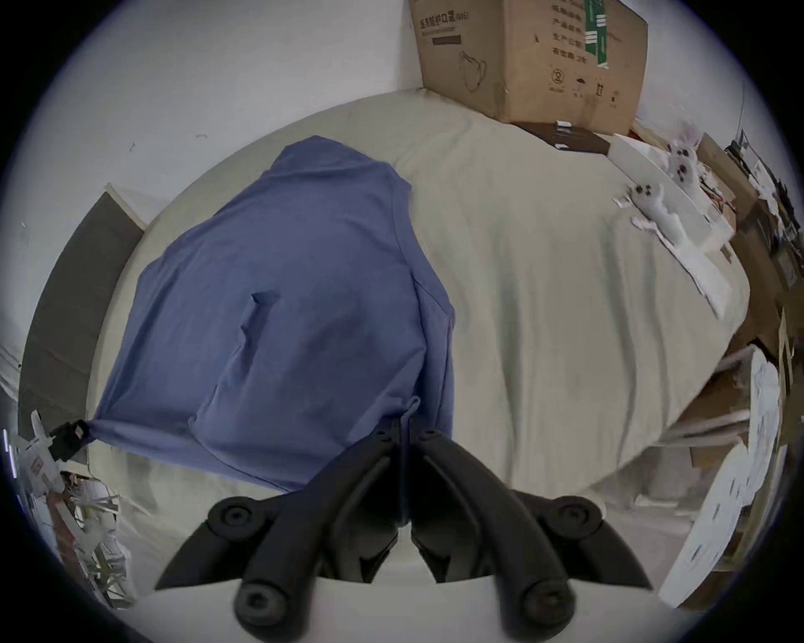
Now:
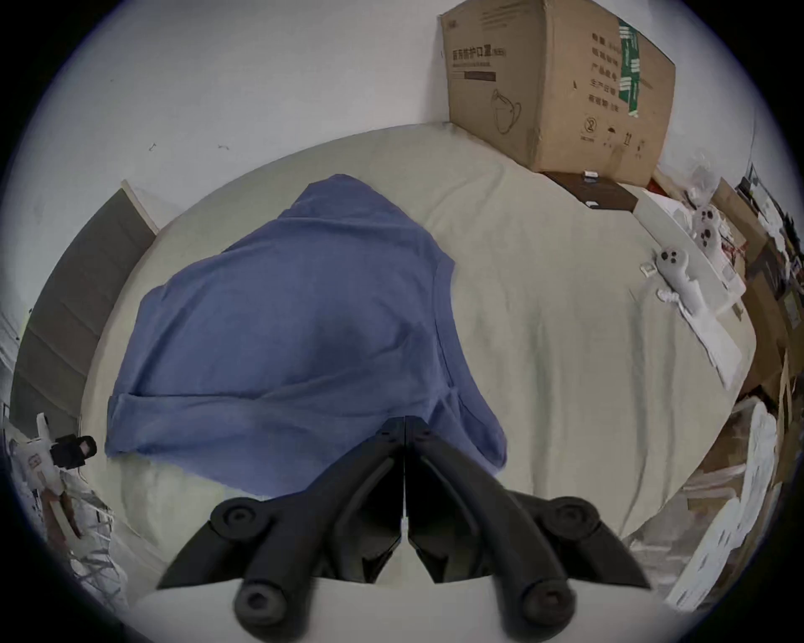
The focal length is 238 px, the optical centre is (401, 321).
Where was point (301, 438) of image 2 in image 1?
[277, 357]
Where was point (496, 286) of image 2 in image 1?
[460, 212]
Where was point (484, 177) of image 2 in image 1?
[453, 129]
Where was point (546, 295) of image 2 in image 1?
[510, 218]
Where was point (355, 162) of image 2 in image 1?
[330, 129]
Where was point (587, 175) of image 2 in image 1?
[559, 124]
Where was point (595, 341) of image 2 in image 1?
[563, 256]
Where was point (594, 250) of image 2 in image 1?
[562, 183]
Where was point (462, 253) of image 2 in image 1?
[427, 189]
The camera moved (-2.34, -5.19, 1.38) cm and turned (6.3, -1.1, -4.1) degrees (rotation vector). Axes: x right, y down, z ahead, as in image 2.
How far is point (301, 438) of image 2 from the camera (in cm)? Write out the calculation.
Match in image 1: (277, 357)
Lens distortion: too large to triangulate
Estimated depth: about 16.6 cm
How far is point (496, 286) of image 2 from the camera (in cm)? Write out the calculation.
Match in image 1: (460, 212)
Lens distortion: too large to triangulate
Estimated depth: about 23.7 cm
